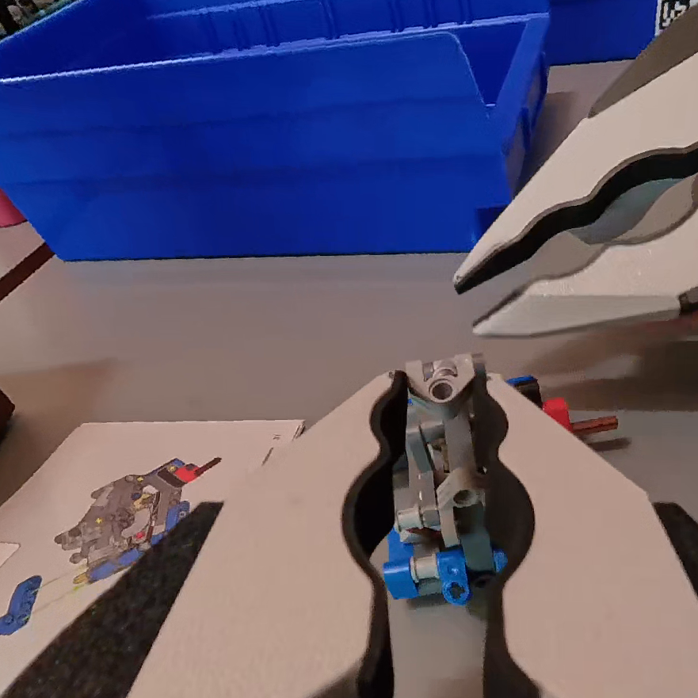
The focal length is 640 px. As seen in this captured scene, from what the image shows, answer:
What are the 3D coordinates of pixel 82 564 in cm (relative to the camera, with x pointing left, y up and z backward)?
(8.6, -7.5, -21.9)

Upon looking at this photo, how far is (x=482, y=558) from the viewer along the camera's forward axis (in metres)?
0.17

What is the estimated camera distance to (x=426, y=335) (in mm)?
289

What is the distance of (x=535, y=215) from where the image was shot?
20.0 centimetres

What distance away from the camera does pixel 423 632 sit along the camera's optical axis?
0.18 metres

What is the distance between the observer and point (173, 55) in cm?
53.9

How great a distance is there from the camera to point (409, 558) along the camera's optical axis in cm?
17.7

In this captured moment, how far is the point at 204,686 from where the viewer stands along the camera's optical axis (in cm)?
6.7

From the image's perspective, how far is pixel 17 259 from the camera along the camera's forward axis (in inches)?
17.90

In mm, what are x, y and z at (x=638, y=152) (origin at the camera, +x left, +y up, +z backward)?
(-88, 56, -189)

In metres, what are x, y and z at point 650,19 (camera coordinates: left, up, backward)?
(-0.254, 0.263, -0.541)

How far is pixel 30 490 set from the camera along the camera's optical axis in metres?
0.26
